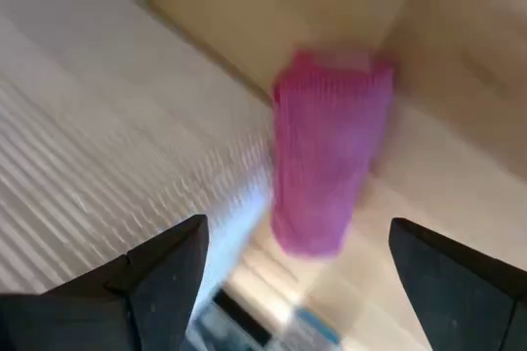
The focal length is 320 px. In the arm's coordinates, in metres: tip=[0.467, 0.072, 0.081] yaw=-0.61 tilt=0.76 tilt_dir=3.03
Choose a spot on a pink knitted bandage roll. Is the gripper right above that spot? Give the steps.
Pink knitted bandage roll: pixel (331, 151)
Going straight down, the gripper lands at: (394, 144)
Offset right in the image: about -0.014 m
Offset up in the image: about 0.008 m, after correcting for the viewing angle (in raw pixels, the point is below the landing spot)
Image right, in the arm's axes = (cos(yaw), sin(yaw)) = (cos(-0.61), sin(-0.61)) = (0.820, -0.573)
Image up, in the arm's axes = (-sin(yaw), cos(yaw)) = (0.573, 0.820)
Move = offset right * image right + offset up * image up = -0.014 * (0.820, -0.573) + 0.008 * (0.573, 0.820) = (-0.007, 0.015) m
Target = tip + move = (0.467, 0.072) + (-0.007, 0.015) = (0.460, 0.087) m
Length of the move = sqrt((-0.007)^2 + 0.015^2) = 0.017 m
Lined up (within 0.02 m)? 0.017 < 0.02, so yes
